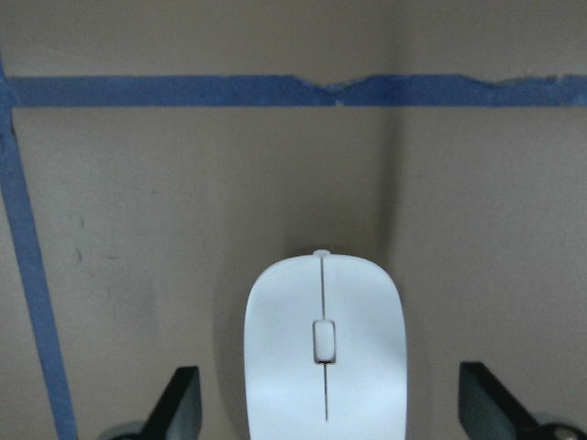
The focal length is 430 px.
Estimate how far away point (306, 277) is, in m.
0.15
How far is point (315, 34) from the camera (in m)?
0.14
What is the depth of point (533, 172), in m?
0.14
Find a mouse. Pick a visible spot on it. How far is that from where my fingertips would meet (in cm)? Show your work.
Where the fingertips would meet: pixel (326, 373), depth ≈ 16.0 cm
Mouse: pixel (325, 343), depth ≈ 14.5 cm
Ahead = object depth - fingertip depth = 14.5 - 16.0 = -1.5 cm
Right of the fingertips ≈ -0.2 cm
Down from the fingertips ≈ -1.6 cm
Straight-line distance = √(ahead² + right² + down²) = √((-1.5)² + (-0.2)² + (-1.6)²) = 2.2 cm
